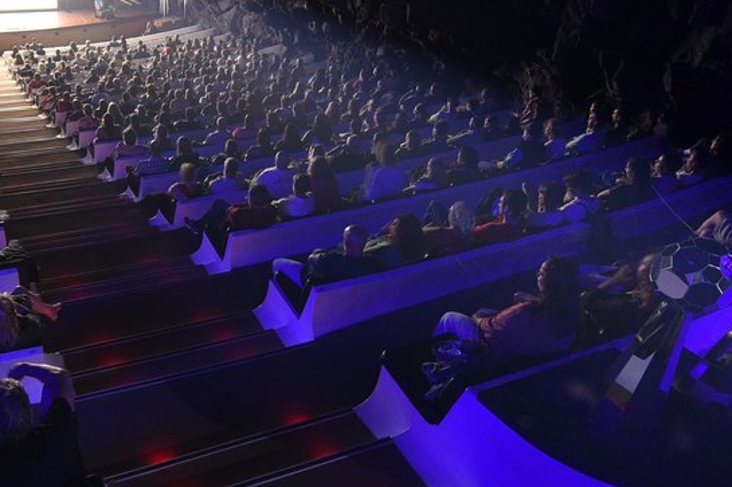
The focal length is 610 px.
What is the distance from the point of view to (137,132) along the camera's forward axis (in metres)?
10.0

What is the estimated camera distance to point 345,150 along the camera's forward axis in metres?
8.79

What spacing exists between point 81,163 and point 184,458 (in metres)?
7.75

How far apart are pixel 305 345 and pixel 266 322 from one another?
59 cm

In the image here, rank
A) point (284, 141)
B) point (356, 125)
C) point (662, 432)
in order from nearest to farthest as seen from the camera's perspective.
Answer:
point (662, 432)
point (284, 141)
point (356, 125)

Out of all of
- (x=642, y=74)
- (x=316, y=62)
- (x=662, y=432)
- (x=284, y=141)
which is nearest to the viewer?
(x=662, y=432)

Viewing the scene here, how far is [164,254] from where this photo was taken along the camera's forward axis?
6.86 m

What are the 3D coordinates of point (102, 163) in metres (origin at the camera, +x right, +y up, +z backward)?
(-4.47, 1.36, -9.56)

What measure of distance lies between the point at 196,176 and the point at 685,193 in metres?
5.91

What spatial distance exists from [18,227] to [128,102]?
544 cm

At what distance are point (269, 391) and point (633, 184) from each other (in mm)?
5152

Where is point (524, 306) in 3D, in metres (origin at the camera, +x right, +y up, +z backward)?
(1.02, -0.43, -4.62)

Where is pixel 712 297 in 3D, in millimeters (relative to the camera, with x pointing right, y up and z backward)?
(1725, -270, -3697)

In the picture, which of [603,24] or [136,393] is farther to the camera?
[603,24]

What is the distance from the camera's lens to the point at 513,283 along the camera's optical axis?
648cm

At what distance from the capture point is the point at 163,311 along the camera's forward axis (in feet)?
18.6

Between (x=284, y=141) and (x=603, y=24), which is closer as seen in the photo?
(x=284, y=141)

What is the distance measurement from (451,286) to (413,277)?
0.56 metres

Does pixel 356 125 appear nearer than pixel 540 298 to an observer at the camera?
No

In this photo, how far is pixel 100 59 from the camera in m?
16.5

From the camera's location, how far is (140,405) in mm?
4411

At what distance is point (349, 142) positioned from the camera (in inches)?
356

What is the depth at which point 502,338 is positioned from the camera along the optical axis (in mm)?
4603
